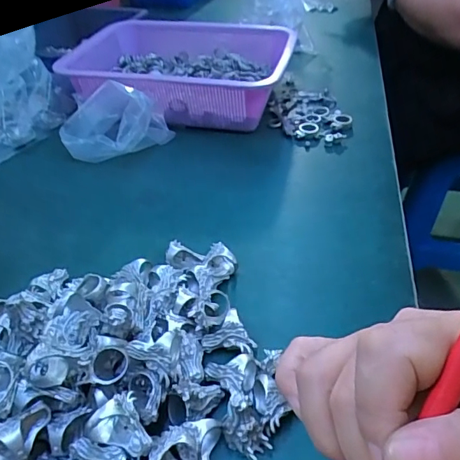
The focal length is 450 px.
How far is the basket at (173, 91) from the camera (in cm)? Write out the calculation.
Edge pixels: (57, 60), (278, 81)
Actual size: about 29.9 cm
Size in the image = sqrt((278 - 57)^2 + (81 - 60)^2) = 222 px
Depth = focal length * actual size / size in the image = 450 * 29.9 / 222 = 60.6 cm
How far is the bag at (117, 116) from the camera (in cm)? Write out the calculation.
Edge pixels: (72, 157), (151, 99)
Actual size: about 11.8 cm
Size in the image = sqrt((151 - 72)^2 + (157 - 99)^2) = 98 px
Depth = focal length * actual size / size in the image = 450 * 11.8 / 98 = 54.2 cm
